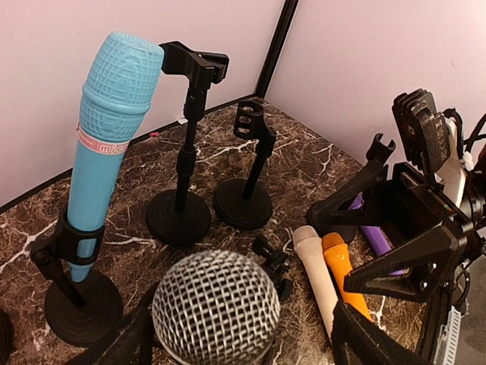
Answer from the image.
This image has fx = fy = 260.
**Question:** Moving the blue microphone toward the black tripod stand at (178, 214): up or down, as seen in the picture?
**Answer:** down

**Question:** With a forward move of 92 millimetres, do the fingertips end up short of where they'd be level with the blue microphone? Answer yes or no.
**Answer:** No

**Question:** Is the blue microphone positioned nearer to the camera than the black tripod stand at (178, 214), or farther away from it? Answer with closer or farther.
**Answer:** closer

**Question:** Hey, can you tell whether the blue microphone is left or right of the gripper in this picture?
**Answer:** left

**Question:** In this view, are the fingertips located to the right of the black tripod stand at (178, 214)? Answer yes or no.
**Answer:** Yes

